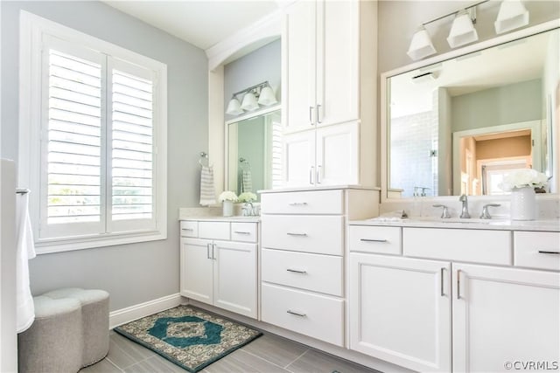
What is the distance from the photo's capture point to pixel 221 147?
3508 mm

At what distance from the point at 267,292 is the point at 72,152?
6.08 feet

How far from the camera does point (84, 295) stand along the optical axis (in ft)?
6.65

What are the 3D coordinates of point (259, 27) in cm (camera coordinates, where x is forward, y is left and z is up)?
(290, 20, 154)

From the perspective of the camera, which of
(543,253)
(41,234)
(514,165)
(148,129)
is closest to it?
(543,253)

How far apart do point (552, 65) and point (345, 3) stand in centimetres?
134

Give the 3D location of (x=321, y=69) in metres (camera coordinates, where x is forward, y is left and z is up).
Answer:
(2.27, -0.32, 0.89)

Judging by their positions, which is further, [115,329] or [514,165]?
[115,329]

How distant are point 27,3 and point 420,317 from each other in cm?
332

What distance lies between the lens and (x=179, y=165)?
3.10m

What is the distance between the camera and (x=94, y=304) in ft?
6.53

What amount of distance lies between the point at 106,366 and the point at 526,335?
2350 millimetres

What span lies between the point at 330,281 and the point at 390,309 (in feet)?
1.28

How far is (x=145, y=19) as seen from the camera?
2.81 metres

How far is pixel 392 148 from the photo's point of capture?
227 centimetres

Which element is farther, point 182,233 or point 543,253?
point 182,233

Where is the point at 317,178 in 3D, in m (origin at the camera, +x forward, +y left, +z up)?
(2.29, -0.29, 0.06)

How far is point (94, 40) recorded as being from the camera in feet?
8.20

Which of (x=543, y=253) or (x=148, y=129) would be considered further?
(x=148, y=129)

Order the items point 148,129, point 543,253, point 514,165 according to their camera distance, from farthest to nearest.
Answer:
1. point 148,129
2. point 514,165
3. point 543,253

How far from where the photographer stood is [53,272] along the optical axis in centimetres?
222

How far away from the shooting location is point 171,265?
2.99 metres

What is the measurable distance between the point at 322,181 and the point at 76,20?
7.74ft
